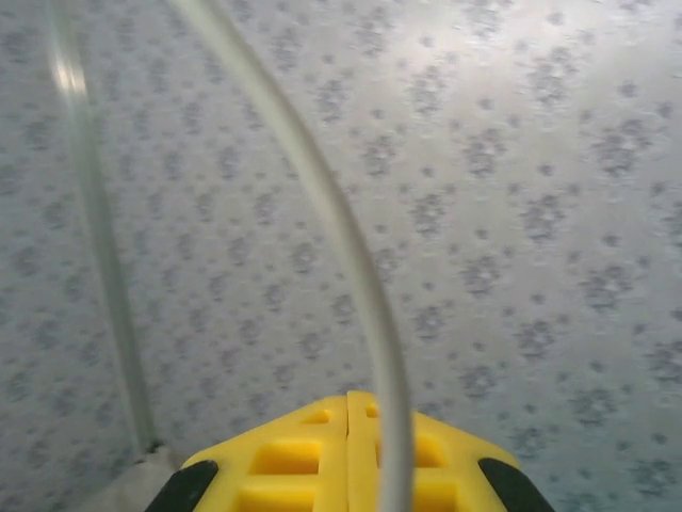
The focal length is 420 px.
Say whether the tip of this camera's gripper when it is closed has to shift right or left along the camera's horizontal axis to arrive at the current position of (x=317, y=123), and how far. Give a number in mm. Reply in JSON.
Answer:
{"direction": "left", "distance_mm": 32}

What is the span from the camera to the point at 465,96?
0.411m

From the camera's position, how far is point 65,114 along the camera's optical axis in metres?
0.691

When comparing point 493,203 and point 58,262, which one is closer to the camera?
point 493,203

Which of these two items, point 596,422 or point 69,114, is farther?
point 69,114

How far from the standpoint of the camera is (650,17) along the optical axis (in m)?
0.328

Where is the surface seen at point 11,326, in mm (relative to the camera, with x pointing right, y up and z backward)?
(-524, -111, -651)

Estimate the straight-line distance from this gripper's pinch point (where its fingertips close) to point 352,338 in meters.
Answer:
0.468

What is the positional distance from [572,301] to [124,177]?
2.284 feet

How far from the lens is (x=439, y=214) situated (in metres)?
0.454

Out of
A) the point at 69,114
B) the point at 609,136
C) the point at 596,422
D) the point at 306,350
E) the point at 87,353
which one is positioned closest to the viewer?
the point at 609,136

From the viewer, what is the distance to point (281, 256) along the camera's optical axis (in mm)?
579

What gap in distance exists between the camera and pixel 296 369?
2.037 feet

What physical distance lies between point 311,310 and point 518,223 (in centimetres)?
29.2

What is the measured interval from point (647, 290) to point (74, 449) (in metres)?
0.913

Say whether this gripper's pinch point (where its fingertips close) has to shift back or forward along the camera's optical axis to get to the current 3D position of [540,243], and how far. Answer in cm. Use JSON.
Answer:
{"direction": "forward", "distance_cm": 31.7}

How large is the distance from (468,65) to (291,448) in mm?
418

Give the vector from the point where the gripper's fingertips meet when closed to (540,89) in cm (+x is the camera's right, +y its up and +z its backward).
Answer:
(18.0, 18.8, -28.4)

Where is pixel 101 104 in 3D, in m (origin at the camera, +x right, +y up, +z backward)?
(-0.402, 0.254, -0.688)

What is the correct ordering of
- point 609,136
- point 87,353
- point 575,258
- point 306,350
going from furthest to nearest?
point 87,353 > point 306,350 > point 575,258 > point 609,136

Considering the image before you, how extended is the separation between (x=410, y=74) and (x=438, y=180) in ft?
0.374

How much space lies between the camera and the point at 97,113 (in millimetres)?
701

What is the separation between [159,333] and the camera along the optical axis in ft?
2.544

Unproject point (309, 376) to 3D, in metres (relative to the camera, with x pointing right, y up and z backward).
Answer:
(-0.048, -0.175, -0.610)

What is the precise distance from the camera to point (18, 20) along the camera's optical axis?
63.2 cm

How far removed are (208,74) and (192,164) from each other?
0.432 ft

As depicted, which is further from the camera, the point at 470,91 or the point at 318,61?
the point at 318,61
